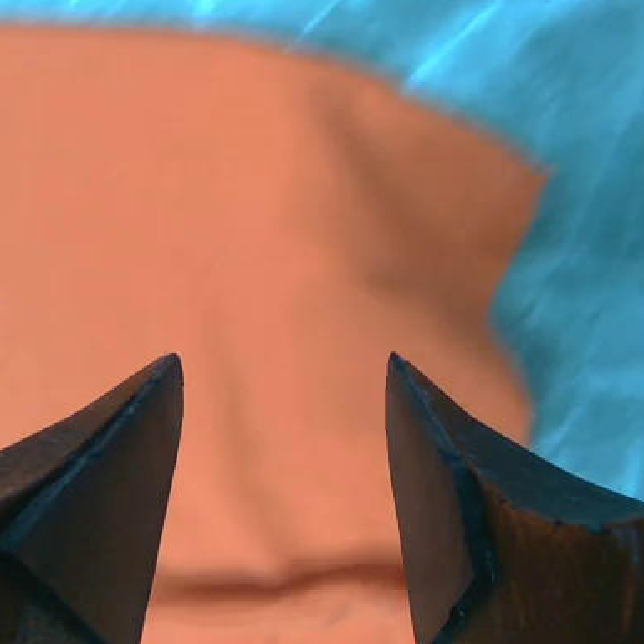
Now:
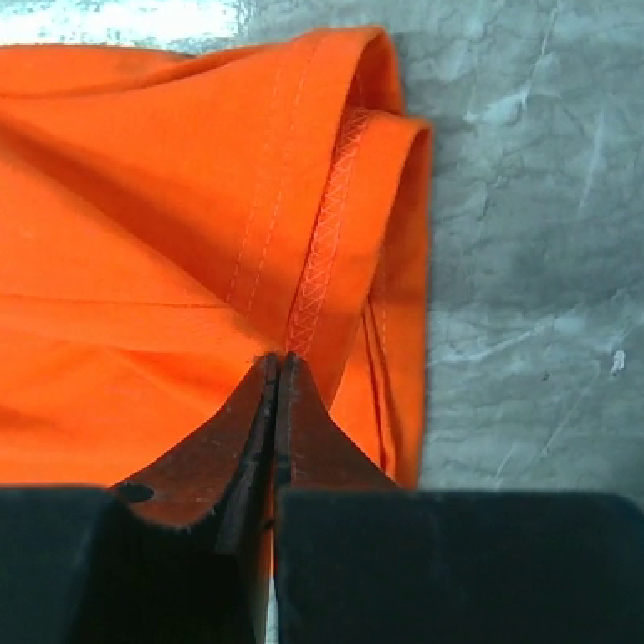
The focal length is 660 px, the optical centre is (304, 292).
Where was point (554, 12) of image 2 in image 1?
[583, 374]
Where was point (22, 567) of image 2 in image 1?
on the gripper
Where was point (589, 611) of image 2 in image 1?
on the gripper
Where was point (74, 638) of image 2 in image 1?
on the gripper
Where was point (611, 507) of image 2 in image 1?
on the gripper
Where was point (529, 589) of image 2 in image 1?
on the gripper
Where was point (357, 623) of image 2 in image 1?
on the gripper
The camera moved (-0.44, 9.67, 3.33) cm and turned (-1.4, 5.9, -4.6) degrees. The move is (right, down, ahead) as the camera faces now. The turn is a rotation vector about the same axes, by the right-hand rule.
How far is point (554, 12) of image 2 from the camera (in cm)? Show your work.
Same point in image 1: (583, 374)
Lens distortion: small
With the camera's turn undone = (583, 374) rotated by (1.4, -5.9, 4.6) degrees = (499, 374)
Parallax in y = 374 - 12 = 362 px
Pixels from centre = 374 - 292 = 82 px
Depth = (focal length · move down - pixels from centre · move ahead) / parallax = (660 · 9.67 - 82 · 3.33) / 362 = (6382.2 - 273.06) / 362 = 6109.14 / 362 = 16.9 cm
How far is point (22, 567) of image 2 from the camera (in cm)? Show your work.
Same point in image 1: it moves with the camera, so can't triangulate
Estimated depth ≈ 3.1 cm
